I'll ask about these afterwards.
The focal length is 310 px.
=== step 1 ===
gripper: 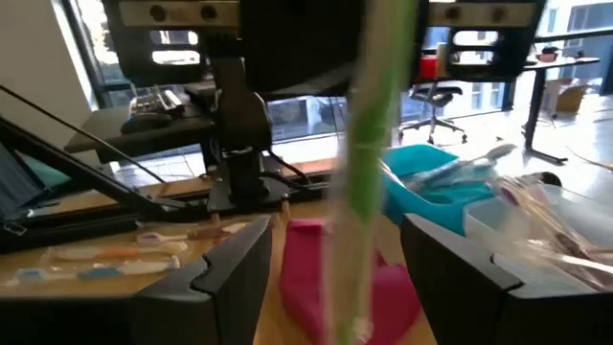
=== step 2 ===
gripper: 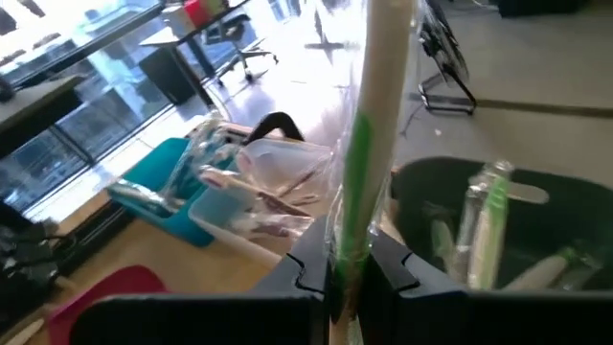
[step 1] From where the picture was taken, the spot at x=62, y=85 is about 2770 millimetres away.
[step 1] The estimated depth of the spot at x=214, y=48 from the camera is 140 millimetres.
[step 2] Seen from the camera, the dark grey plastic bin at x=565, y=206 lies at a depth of 190 millimetres.
